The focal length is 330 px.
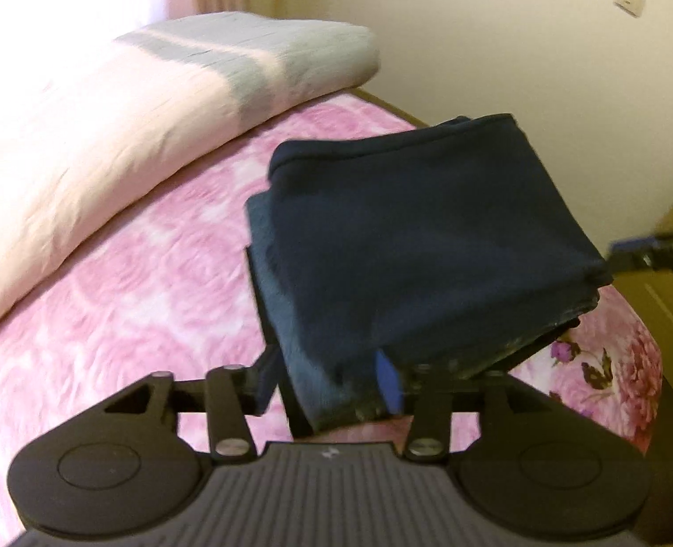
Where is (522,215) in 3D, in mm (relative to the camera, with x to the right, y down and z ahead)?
(171, -53, 264)

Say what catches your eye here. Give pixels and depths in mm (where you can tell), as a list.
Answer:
- folded navy garment (424, 237)
- bed (137, 300): 341 mm

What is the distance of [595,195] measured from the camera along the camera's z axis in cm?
98.7

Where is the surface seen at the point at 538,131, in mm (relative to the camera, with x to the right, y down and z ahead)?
(793, -553, 1019)

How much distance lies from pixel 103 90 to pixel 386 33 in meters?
1.26

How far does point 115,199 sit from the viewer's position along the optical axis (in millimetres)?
341

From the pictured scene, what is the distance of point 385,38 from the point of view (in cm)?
119.7

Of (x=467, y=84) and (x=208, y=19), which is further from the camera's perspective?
(x=467, y=84)

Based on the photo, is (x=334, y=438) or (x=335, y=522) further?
(x=334, y=438)

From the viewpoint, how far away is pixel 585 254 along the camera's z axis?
10.02 inches

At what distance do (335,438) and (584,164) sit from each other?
4.302ft

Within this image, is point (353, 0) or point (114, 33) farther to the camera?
point (353, 0)

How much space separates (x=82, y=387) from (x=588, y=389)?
24.58 inches

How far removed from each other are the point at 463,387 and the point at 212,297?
1.064 feet

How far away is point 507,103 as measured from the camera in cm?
104.3

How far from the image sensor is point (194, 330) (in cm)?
33.2

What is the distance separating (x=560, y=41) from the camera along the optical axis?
71.9 centimetres

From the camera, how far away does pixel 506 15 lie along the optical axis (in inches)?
31.08
